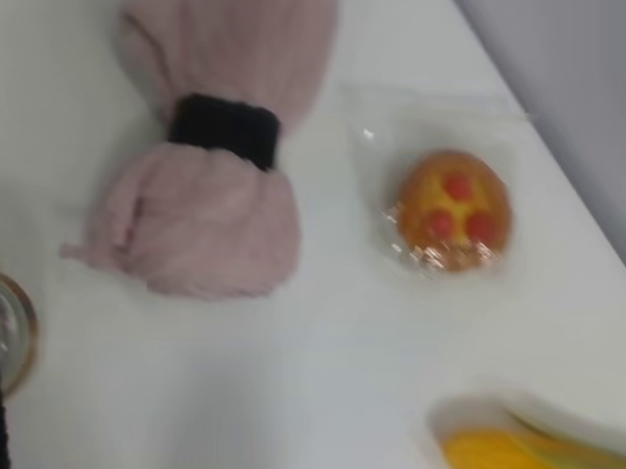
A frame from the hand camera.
### Depth order question: does pixel column 273, row 11 come after pixel column 498, row 300 going away from the camera? Answer in JSON.
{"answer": false}

### Estimate depth: pixel column 422, row 402. (in cm) Answer in JSON.
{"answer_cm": 45.7}

### What's the distance from my viewpoint to pixel column 542, row 191? (in cm) Answer in JSON.
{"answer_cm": 50.7}

